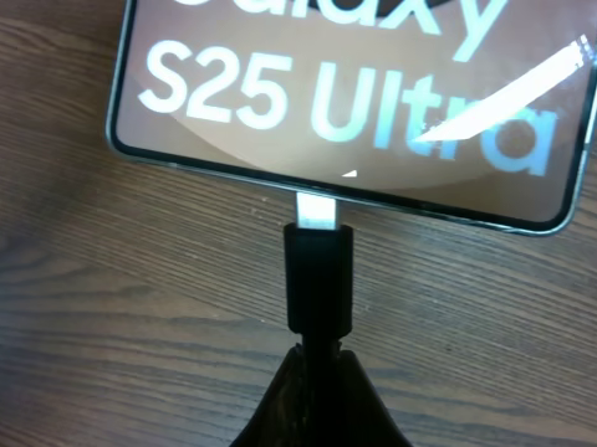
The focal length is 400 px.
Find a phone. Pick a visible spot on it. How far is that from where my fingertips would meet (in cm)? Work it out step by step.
Where the fingertips would meet: pixel (331, 369), depth: about 9.5 cm
Phone: pixel (403, 104), depth: about 6.0 cm
Forward = object depth - fingertip depth = 6.0 - 9.5 = -3.5 cm
Right of the fingertips: about 1.1 cm
Down from the fingertips: about -5.2 cm
Total distance = sqrt(forward^2 + right^2 + down^2) = sqrt((-3.5)^2 + 1.1^2 + (-5.2)^2) = 6.4 cm
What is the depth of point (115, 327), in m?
0.279
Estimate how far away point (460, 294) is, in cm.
25.2
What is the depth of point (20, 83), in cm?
31.0
